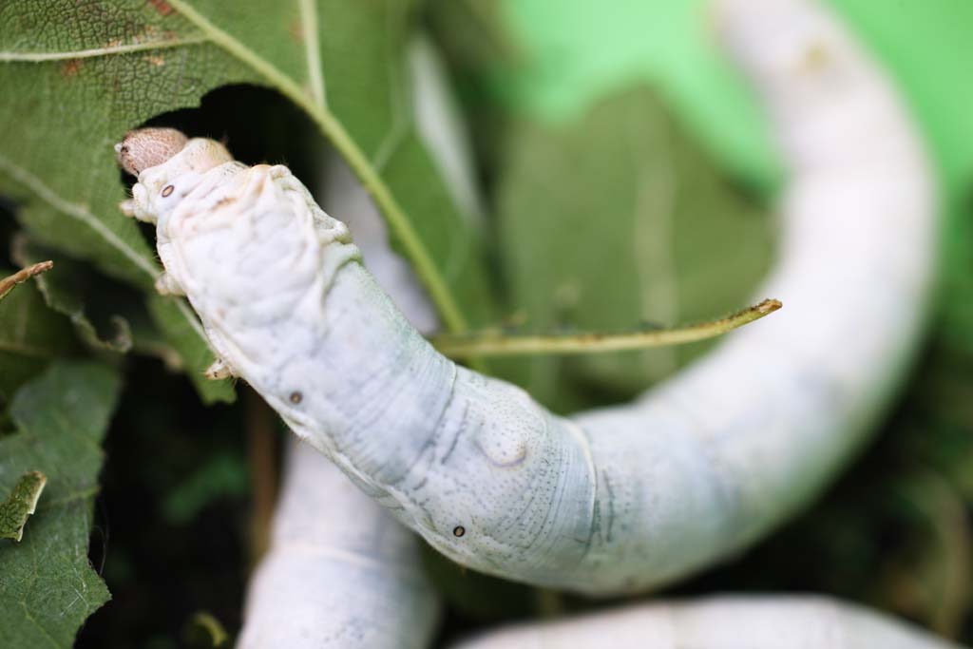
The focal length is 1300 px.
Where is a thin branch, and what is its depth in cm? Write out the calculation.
Location: (593, 340)
Edges: (441, 350), (779, 306)
Apparent size = √((779 − 441)² + (350 − 306)²) = 341 px
True size ≈ 1.9 cm
Distance = focal length × true size / apparent size = 1300 × 1.9 / 341 = 7.2 cm
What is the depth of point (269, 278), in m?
0.058
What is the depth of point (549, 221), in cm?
9.4
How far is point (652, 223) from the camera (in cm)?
9.5
